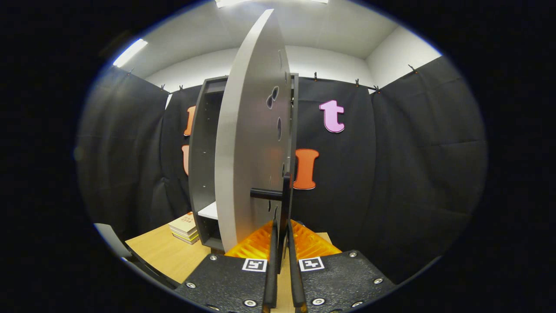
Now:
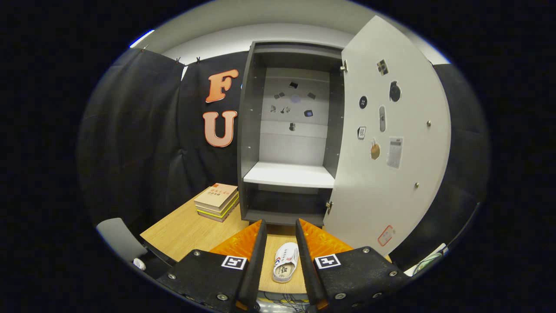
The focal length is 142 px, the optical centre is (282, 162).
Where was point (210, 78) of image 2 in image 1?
[189, 110]
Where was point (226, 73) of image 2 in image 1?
hidden
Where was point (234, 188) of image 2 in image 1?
hidden
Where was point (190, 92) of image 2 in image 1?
[173, 122]
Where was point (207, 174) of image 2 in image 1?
[188, 202]
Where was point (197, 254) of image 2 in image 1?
on the gripper
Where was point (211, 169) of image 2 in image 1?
[189, 198]
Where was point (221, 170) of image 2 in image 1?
hidden
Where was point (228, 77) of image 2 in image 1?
hidden
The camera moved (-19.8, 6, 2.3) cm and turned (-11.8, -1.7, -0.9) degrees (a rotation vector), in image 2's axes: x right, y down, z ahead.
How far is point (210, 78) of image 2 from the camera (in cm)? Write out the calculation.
In image 1: (189, 110)
Lens distortion: too large to triangulate
Depth ≈ 85.4 cm
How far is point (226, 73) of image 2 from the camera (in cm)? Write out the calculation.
In image 1: hidden, so can't triangulate
Depth ≈ 83.8 cm
